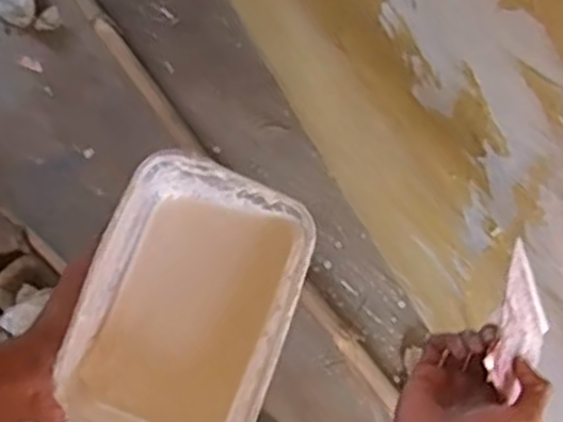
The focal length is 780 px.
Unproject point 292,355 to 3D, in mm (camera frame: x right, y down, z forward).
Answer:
(21, 263, 1425)

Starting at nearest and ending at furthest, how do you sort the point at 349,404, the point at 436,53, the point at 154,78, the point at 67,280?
the point at 67,280 < the point at 436,53 < the point at 349,404 < the point at 154,78

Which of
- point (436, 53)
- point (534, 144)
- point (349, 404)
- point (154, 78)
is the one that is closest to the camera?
point (534, 144)

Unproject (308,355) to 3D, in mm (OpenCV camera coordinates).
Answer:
(49, 262, 1415)

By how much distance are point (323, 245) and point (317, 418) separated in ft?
1.023

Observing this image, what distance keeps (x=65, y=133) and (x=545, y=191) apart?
3.782 feet

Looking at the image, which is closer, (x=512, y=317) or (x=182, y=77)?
(x=512, y=317)

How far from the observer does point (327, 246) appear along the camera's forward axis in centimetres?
145.6

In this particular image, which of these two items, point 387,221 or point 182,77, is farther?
point 182,77

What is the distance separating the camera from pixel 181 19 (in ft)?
5.152

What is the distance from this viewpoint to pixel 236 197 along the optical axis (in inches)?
19.62

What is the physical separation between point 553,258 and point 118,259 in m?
0.351

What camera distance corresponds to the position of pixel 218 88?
156.7 cm

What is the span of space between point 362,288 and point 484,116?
845 millimetres

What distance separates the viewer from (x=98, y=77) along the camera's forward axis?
153.8 cm

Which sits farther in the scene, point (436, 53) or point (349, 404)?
point (349, 404)

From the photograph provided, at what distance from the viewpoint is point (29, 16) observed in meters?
1.603

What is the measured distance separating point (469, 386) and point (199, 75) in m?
1.095

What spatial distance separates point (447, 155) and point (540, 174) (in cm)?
19.1

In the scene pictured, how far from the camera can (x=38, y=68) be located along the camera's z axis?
1.587m

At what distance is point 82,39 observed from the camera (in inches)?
61.20

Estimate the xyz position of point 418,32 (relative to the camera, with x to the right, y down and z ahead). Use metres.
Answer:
(0.111, -0.144, 0.634)

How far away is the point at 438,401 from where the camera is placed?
574 mm
